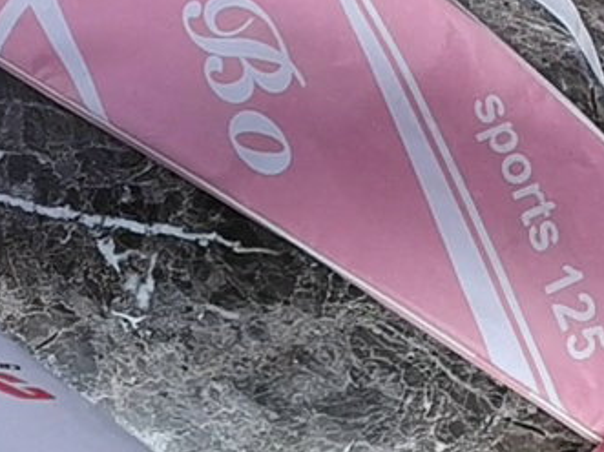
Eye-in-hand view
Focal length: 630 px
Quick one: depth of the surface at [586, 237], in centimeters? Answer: Approx. 26.9 centimeters.
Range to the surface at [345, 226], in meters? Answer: Approx. 0.286 meters.
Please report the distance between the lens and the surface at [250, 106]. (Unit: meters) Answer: Approx. 0.300 meters.
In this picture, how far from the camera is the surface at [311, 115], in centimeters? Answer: Approx. 29.4 centimeters.
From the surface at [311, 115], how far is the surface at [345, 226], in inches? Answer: Approx. 2.2 inches.
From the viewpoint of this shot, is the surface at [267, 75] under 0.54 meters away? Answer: Yes.
